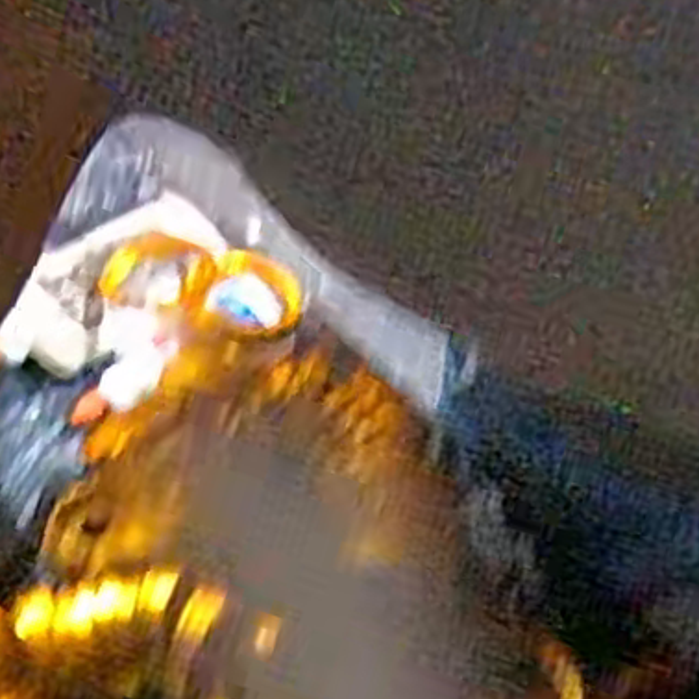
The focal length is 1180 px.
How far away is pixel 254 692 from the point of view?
54.8 centimetres

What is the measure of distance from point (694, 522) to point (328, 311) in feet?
0.855

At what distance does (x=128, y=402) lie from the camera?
0.685 m

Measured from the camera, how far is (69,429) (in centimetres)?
68.3

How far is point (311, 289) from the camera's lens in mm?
731

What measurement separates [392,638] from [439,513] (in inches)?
2.80

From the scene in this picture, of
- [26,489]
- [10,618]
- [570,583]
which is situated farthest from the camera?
[26,489]

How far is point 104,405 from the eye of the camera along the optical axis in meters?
0.687

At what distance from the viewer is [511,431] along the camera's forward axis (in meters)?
0.618

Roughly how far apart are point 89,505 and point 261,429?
105mm

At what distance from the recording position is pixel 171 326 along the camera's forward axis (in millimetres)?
720

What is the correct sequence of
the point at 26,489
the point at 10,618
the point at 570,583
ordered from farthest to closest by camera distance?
the point at 26,489 > the point at 570,583 > the point at 10,618

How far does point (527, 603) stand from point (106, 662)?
0.708 ft

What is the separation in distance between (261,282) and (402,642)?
0.252 m

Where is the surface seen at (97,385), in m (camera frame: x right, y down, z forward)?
(-0.150, 0.022, 0.696)

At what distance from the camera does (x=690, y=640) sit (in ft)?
1.932

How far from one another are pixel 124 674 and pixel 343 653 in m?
0.107

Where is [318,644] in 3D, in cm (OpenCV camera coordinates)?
(-1.5, 14.5, 56.7)

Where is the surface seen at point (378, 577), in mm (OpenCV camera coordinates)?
(14, 115, 588)

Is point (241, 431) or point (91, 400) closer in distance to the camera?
point (241, 431)

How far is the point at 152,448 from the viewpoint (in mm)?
633

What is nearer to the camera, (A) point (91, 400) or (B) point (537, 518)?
(B) point (537, 518)

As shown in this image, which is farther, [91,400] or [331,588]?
[91,400]
